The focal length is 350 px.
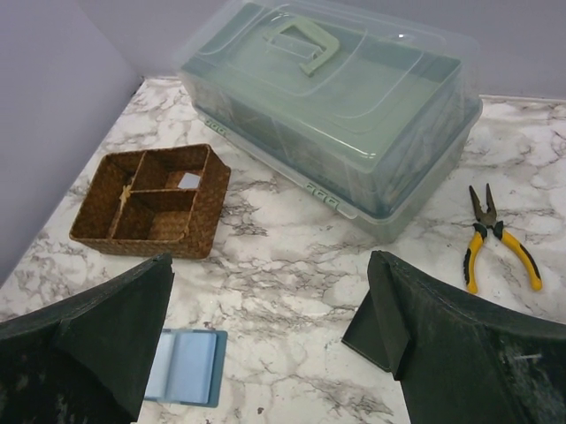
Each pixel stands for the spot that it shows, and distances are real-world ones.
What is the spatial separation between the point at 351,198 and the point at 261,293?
217mm

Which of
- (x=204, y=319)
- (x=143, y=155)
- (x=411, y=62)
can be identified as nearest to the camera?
(x=411, y=62)

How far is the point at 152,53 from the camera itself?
2.804 ft

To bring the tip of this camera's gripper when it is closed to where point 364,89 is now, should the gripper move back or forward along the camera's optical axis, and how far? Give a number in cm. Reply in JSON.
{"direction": "forward", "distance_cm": 22.3}

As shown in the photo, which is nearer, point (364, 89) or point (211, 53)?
point (364, 89)

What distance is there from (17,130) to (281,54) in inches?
25.80

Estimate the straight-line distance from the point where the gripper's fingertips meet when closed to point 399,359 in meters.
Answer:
0.062

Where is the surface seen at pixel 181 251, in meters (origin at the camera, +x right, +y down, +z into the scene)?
(-0.172, 0.061, 0.572)

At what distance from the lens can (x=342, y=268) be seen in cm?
51.1

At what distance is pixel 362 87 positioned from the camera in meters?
0.375

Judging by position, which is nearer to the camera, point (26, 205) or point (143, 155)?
point (143, 155)

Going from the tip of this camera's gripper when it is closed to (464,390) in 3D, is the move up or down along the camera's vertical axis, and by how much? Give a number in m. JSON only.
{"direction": "down", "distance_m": 0.018}

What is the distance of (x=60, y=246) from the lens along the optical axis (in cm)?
73.8

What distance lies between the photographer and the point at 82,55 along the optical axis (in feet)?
2.729

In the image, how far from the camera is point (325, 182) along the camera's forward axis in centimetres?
44.3

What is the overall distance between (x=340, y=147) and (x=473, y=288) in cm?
25.3

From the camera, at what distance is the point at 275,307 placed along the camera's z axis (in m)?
0.518

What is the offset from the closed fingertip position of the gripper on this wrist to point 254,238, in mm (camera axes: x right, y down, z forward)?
(-47, 22, 436)

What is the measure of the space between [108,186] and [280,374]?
0.507 m

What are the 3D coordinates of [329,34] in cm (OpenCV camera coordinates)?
(5.5, -22.6, 43.2)

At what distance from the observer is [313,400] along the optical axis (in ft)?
1.458

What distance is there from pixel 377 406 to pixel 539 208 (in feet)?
1.105

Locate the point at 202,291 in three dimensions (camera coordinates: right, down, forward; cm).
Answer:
(-13.7, 12.8, 57.1)

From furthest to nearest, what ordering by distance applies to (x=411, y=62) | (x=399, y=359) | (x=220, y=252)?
(x=220, y=252) > (x=411, y=62) > (x=399, y=359)

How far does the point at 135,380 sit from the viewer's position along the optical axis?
0.112 metres

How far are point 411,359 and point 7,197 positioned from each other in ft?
3.055
